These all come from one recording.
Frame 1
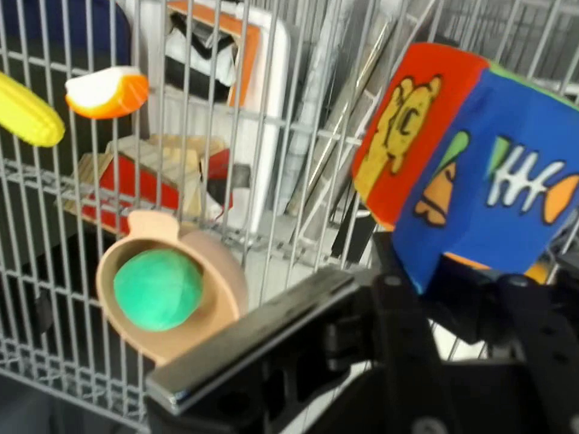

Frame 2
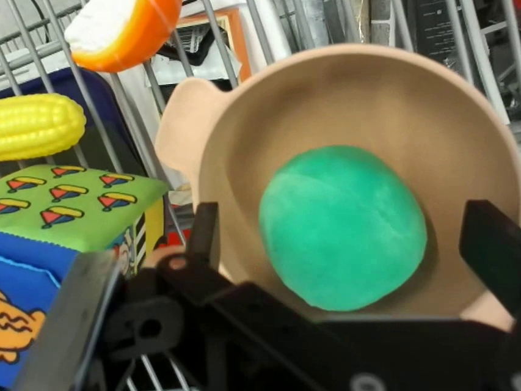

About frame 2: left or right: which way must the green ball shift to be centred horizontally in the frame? left
